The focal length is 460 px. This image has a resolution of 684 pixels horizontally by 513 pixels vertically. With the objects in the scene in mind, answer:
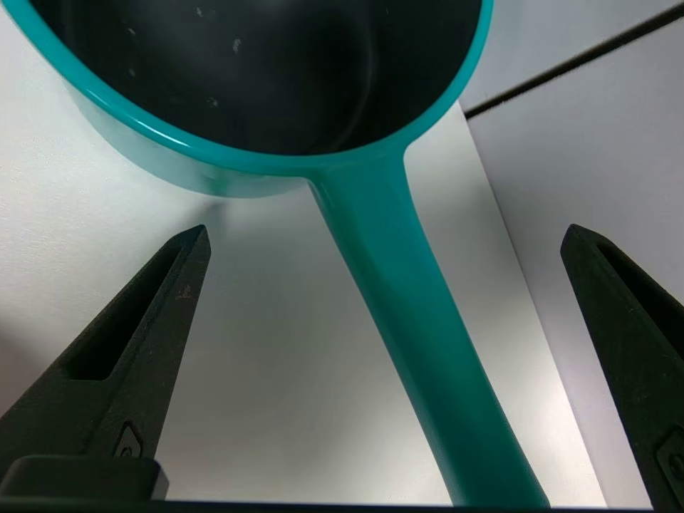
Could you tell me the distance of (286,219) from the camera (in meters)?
0.167

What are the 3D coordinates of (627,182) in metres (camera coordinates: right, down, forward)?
(0.092, -0.024, 0.147)

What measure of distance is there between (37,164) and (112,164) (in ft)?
0.066

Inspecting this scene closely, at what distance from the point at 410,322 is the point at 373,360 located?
3.15 inches

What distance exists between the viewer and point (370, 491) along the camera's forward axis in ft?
0.576

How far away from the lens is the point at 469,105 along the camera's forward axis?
0.193 metres

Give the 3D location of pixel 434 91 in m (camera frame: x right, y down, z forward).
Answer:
(0.025, -0.044, 0.123)

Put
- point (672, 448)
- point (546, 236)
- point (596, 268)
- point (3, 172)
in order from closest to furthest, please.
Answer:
point (672, 448), point (596, 268), point (3, 172), point (546, 236)

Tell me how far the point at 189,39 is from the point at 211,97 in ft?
0.066

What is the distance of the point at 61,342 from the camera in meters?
0.138

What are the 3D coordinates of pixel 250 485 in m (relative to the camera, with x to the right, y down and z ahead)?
(-0.032, 0.079, 0.158)

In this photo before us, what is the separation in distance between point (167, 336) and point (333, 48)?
12.7 cm

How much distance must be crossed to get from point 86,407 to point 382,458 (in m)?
0.136

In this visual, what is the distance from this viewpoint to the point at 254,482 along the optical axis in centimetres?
15.9

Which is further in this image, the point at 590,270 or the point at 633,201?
the point at 633,201

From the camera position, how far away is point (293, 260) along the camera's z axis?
0.168m

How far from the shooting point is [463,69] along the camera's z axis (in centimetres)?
11.8

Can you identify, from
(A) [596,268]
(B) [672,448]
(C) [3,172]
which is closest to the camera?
(B) [672,448]

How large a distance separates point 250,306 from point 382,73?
3.73 inches

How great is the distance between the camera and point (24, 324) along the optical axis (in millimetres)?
134

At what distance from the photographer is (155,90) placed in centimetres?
14.9

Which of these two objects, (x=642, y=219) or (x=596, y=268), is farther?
(x=642, y=219)

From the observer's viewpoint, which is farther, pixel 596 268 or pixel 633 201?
pixel 633 201
